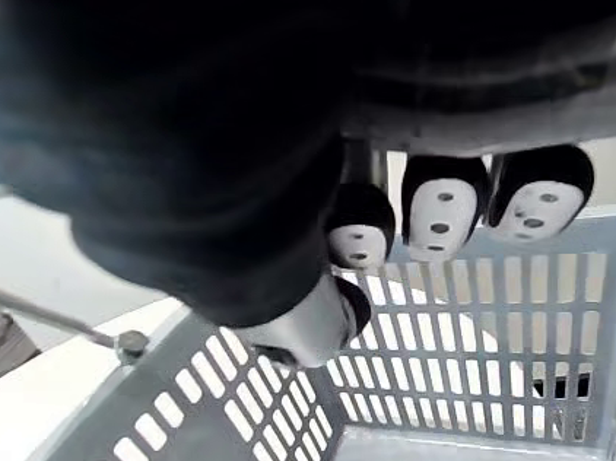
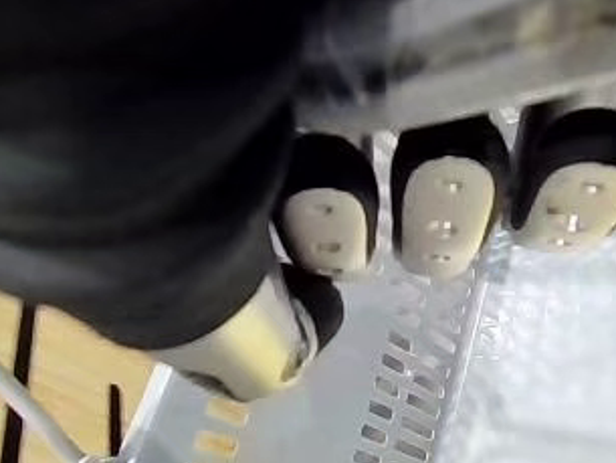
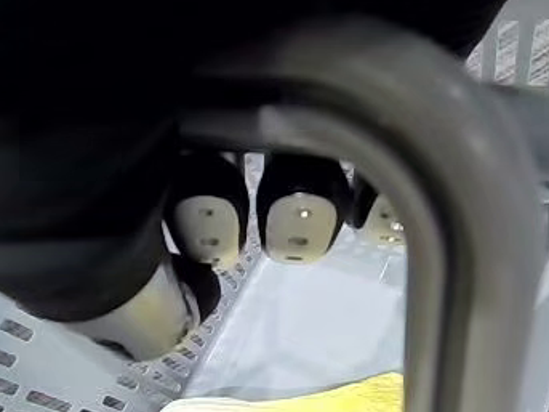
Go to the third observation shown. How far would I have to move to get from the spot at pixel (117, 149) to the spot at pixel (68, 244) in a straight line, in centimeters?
Estimated: 1.5 centimetres.
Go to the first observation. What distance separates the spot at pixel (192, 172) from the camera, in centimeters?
About 5.6 centimetres.
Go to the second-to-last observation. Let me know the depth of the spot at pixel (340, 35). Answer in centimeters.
Depth: 7.1 centimetres.
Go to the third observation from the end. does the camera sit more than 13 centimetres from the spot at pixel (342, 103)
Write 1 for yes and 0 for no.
0
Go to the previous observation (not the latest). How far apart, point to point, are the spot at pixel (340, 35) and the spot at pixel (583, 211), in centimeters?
5.4 centimetres
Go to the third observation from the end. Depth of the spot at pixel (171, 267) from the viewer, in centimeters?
Roughly 6.8 centimetres.
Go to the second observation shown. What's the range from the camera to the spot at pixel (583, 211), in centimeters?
Its depth is about 9.9 centimetres.
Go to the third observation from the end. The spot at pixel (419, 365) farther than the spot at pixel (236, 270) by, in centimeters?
by 23.7 centimetres
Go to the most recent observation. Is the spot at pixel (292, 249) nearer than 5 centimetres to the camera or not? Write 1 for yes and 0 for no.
0
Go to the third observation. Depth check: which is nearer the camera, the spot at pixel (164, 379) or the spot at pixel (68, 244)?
The closer one is the spot at pixel (68, 244).
